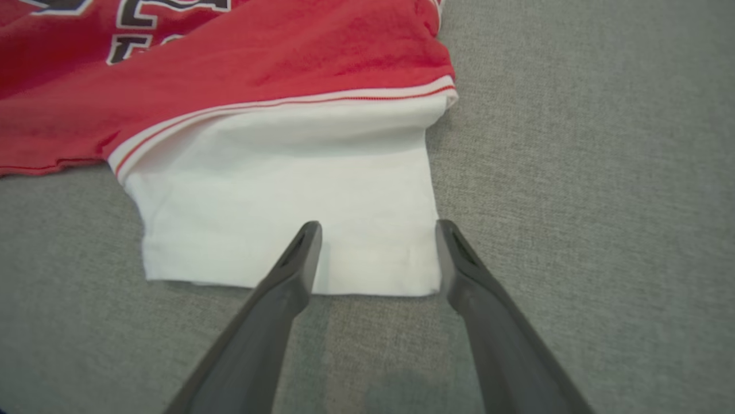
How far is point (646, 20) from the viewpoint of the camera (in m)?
0.174

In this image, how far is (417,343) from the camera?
102 mm

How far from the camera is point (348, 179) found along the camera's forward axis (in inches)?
4.87

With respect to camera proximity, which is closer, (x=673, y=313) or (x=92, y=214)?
(x=673, y=313)

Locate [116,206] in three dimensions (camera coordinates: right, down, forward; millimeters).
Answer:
(-121, 1, 133)

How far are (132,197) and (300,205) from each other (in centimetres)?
7.2

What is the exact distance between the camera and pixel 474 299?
0.241ft

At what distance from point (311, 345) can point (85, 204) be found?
0.134m

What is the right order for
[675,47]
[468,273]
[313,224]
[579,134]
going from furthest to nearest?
1. [675,47]
2. [579,134]
3. [313,224]
4. [468,273]

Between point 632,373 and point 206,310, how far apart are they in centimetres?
16.0

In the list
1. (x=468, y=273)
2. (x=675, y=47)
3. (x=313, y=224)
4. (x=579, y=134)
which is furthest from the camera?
(x=675, y=47)

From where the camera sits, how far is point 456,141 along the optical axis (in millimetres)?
132

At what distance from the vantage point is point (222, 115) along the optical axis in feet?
0.394

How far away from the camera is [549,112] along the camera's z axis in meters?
0.137

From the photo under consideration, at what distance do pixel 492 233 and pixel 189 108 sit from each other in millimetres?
143

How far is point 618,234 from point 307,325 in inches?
5.07

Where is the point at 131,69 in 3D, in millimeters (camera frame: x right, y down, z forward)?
(-131, -75, 152)

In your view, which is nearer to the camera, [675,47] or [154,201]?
[154,201]

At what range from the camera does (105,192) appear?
136mm

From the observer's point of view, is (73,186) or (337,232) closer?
(337,232)

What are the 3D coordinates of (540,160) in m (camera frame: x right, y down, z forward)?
(0.079, -0.020, 0.126)

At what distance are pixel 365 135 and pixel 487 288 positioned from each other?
7.8 cm

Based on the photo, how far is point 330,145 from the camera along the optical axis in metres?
0.124
